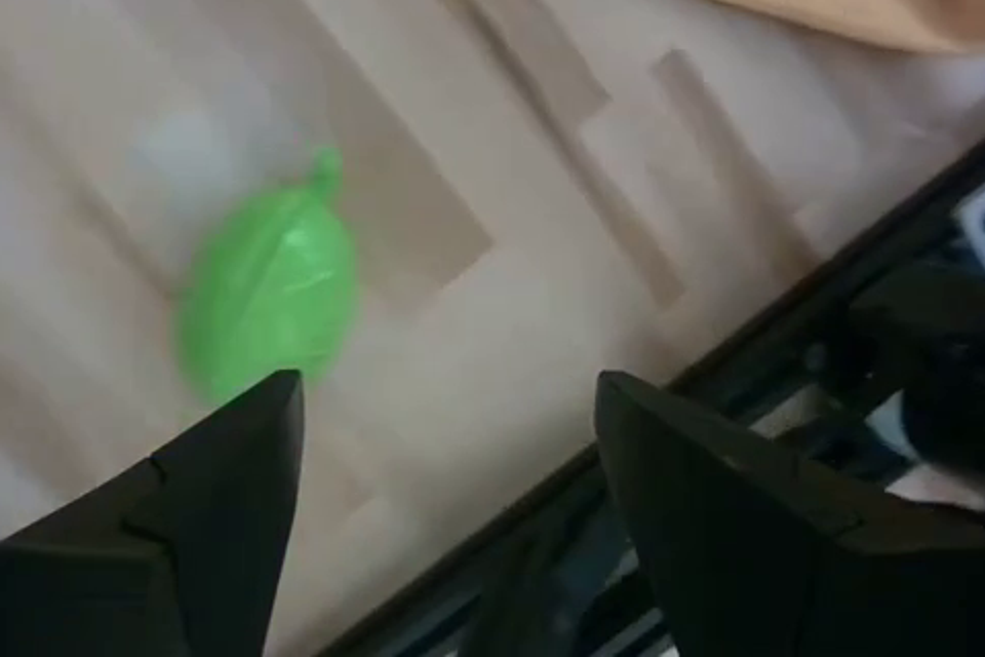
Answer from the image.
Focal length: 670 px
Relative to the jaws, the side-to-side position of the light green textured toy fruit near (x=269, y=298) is 5 cm left.
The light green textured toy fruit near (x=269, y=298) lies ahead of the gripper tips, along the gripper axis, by 8 cm.
